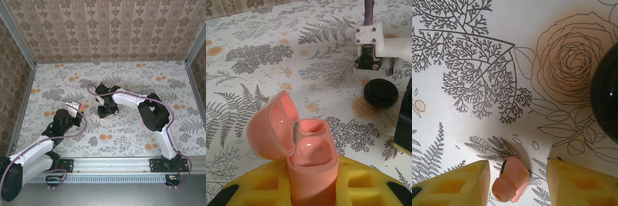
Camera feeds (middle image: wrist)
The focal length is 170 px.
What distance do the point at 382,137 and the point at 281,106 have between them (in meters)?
0.177

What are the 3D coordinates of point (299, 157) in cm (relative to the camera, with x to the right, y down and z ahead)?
(-0.4, 2.3, 6.9)

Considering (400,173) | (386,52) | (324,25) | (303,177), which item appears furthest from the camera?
(324,25)

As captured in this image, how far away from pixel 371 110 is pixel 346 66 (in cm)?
9.9

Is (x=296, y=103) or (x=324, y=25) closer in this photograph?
(x=296, y=103)

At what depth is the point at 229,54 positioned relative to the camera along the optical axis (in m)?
0.329

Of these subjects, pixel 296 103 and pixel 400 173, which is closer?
pixel 400 173

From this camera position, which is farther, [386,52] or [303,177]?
[386,52]

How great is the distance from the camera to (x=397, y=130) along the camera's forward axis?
156 mm

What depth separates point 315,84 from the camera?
275 mm

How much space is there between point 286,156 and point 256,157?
156mm

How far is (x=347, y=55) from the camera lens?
12.59 inches

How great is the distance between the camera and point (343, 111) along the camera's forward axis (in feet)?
0.794

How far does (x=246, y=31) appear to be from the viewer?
380 millimetres

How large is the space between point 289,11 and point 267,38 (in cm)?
13.2

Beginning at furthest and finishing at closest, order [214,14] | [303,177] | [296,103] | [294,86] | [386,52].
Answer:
1. [214,14]
2. [294,86]
3. [296,103]
4. [386,52]
5. [303,177]

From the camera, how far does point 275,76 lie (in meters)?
0.289

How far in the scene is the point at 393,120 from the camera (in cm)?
23.1

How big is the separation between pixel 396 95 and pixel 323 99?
0.344ft

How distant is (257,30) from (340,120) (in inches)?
11.44

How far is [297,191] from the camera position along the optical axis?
2.58 inches

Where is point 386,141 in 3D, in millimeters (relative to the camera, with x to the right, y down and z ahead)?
(99, 49, 213)

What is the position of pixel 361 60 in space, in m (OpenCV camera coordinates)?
(0.052, -0.042, 0.164)
